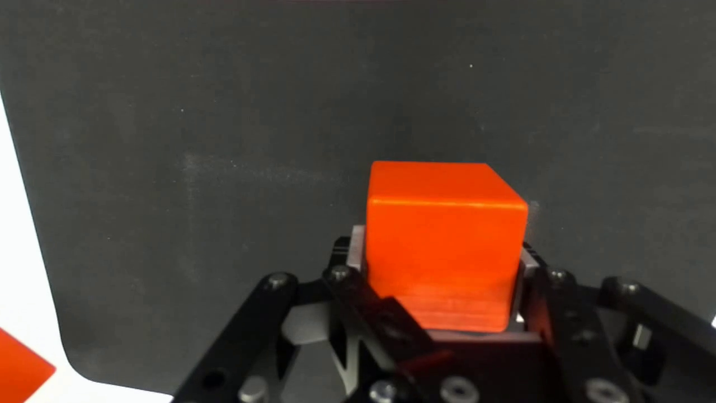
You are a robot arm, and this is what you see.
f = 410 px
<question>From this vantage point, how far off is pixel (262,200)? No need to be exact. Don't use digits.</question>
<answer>Two hundred eighteen millimetres</answer>
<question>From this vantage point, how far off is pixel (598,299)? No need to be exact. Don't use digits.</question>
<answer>One hundred twenty-one millimetres</answer>
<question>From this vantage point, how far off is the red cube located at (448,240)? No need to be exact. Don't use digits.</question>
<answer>One hundred thirty-five millimetres</answer>
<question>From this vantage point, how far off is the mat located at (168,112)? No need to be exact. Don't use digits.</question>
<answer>Two hundred five millimetres</answer>
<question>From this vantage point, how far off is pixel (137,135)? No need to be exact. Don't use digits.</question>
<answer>Two hundred twelve millimetres</answer>
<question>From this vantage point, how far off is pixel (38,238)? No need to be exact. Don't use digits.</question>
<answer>Two hundred forty-two millimetres</answer>
